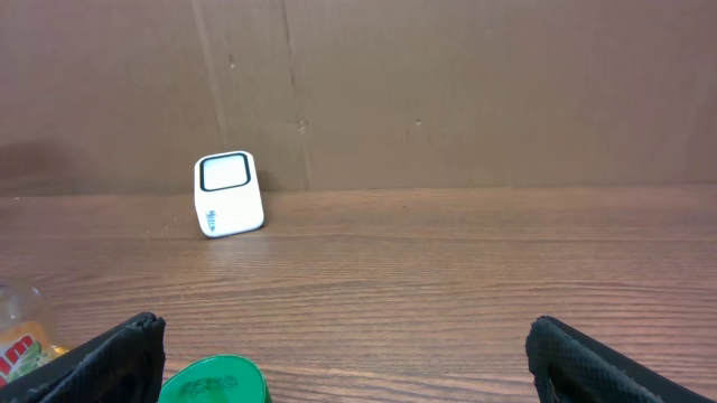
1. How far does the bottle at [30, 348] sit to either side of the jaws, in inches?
Left by 8.1 in.
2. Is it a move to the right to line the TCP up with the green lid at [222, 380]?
Nope.
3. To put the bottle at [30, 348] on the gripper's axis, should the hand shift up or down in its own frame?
Down.
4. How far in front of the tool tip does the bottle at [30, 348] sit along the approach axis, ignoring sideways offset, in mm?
About 94 mm.
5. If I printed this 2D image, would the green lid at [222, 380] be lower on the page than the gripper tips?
Yep.
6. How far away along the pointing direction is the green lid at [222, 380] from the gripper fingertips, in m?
About 0.073 m.
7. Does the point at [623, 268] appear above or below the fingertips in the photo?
Above.
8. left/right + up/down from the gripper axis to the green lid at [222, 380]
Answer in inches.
Left by 3.0 in / down by 4.3 in.
